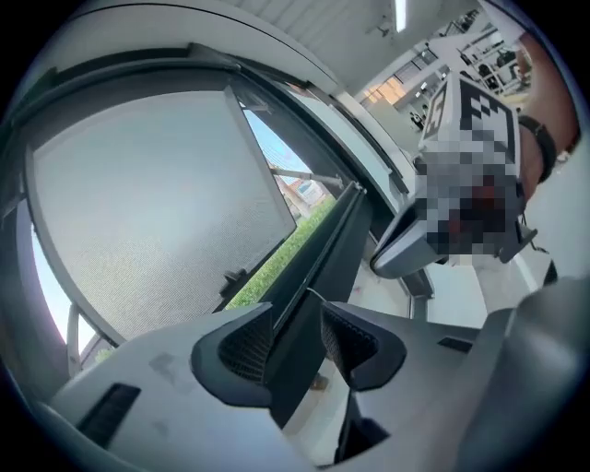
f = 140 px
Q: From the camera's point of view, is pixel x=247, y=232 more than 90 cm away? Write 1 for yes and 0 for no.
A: 0
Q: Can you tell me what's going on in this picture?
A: A gripper is held in front of an open, dark-framed window with a pale screen, while a person's arm at the right is near another device with black-and-white square markers, in a bright indoor room.
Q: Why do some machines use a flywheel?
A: A flywheel stores rotational energy and helps keep a machine's speed steady.
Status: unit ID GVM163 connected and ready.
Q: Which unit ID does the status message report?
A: GVM163
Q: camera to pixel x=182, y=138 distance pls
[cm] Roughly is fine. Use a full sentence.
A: Relative to the camera, pixel x=182, y=138 sits at a depth of 33 cm.
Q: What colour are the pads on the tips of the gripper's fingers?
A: The pads on the gripper's fingertips are black.
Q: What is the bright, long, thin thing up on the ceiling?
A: It is a ceiling light.
